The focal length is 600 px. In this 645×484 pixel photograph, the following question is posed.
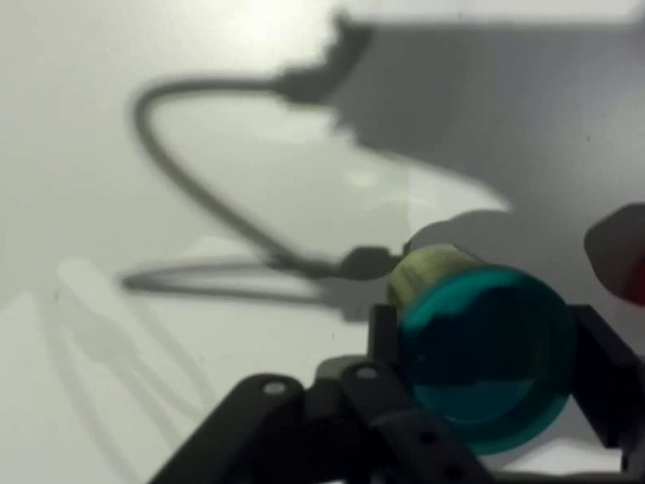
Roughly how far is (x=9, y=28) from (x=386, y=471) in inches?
8.39

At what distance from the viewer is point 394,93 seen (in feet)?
0.745

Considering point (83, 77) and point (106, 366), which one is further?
point (106, 366)

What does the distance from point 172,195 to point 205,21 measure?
0.067 m

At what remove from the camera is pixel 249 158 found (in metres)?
0.238

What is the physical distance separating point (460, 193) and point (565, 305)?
0.096m

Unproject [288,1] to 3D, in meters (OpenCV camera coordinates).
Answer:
(-0.012, -0.086, 0.219)

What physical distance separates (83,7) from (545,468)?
27.8cm

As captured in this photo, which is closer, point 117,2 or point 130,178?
point 117,2

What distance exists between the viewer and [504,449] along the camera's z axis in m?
0.151

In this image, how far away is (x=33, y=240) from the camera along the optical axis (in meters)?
0.254

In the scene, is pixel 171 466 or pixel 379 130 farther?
pixel 379 130

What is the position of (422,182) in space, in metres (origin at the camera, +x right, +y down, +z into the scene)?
(0.040, -0.024, 0.237)

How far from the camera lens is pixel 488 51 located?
220 millimetres

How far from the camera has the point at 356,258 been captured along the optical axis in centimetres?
24.9

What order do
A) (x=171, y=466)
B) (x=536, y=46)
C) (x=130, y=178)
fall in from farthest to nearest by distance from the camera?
1. (x=130, y=178)
2. (x=536, y=46)
3. (x=171, y=466)

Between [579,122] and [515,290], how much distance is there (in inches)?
4.33

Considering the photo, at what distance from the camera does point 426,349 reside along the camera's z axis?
152 mm

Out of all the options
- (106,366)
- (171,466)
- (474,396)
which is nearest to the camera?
(171,466)

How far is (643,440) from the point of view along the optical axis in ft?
0.338

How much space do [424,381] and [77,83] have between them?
17.1 cm

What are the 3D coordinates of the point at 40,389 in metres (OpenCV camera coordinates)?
(-0.125, 0.066, 0.277)

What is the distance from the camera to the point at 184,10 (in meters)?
0.222
